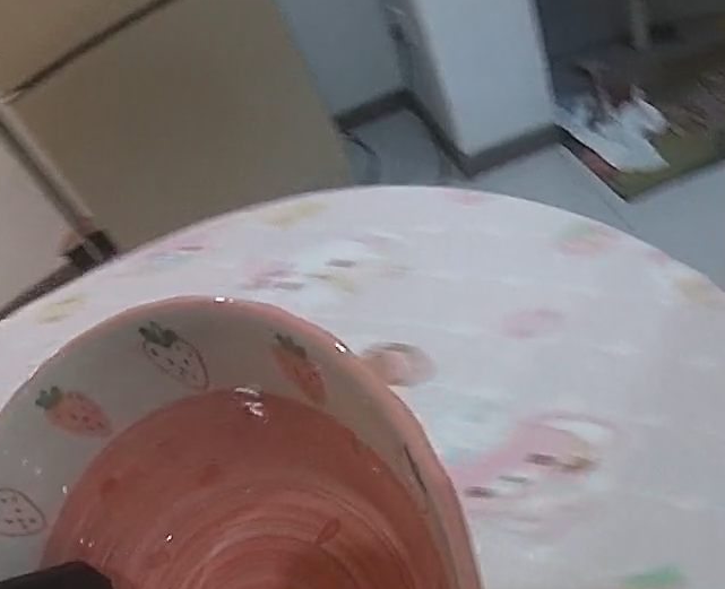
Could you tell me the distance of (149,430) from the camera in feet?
0.47

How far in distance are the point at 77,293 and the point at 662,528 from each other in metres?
0.45

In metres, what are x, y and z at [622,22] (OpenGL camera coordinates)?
(0.710, 0.832, -1.825)

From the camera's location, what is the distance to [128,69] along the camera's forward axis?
1.18 meters

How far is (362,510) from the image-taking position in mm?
134

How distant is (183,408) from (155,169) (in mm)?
1280

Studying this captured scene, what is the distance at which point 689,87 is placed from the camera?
1.62 meters

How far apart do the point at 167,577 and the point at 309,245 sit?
0.30 metres

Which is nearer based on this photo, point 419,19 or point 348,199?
point 348,199

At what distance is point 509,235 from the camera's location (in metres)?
0.38

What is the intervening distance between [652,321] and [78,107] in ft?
3.86

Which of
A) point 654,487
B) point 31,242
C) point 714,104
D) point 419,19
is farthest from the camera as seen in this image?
point 31,242

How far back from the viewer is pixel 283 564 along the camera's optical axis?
14.4 cm

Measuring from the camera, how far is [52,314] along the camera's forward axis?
51.0 cm

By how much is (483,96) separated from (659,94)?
506 millimetres

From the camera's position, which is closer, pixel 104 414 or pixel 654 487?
pixel 104 414

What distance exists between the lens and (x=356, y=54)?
1.79 metres

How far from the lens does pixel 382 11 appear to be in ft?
5.62

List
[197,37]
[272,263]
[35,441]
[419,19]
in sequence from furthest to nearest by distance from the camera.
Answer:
1. [419,19]
2. [197,37]
3. [272,263]
4. [35,441]

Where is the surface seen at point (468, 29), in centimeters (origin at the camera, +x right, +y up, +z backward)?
(20.3, 56.6, -138.2)

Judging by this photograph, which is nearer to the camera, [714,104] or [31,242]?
[714,104]

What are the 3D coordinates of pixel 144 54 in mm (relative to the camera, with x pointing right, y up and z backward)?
(-396, 451, -1176)

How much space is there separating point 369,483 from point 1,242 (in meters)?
1.89
